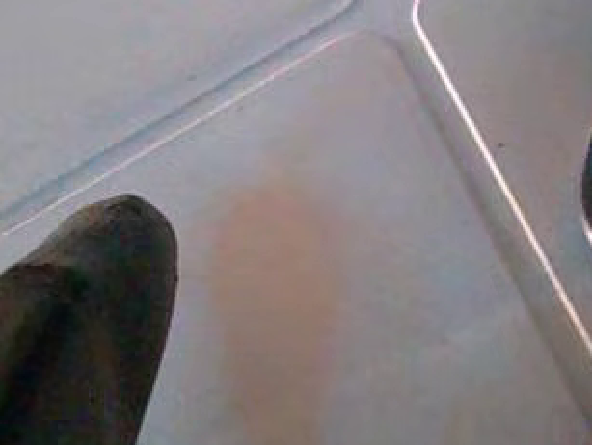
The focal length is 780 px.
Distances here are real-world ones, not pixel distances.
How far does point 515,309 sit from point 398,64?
0.167 ft

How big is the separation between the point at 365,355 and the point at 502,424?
0.02 metres

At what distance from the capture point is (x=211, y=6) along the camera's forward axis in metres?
0.16

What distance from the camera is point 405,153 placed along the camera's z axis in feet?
0.40

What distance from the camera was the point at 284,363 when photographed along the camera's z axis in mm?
110

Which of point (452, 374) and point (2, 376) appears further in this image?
point (452, 374)

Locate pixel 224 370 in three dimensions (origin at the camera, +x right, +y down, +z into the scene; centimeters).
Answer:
(-1.0, 2.1, 11.2)

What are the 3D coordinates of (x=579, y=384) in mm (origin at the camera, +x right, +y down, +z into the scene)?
(35, 20, 95)

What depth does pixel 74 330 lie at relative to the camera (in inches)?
2.87

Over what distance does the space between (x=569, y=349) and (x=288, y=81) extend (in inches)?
2.72

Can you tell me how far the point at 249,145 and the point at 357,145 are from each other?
1.9 cm

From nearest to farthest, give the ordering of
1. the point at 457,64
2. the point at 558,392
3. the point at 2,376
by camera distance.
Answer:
the point at 2,376 → the point at 558,392 → the point at 457,64

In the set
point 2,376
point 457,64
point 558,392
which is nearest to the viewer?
point 2,376

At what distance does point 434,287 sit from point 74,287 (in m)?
0.05

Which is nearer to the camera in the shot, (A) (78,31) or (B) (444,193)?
(B) (444,193)

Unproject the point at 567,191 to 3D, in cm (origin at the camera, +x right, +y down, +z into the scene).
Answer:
(3.9, -0.4, 10.9)

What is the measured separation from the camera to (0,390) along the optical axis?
0.213ft

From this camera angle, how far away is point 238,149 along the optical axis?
0.441ft

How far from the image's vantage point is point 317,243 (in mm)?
119

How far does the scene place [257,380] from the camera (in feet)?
0.36

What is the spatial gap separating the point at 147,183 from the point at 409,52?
0.05 m

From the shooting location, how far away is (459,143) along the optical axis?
0.394 feet
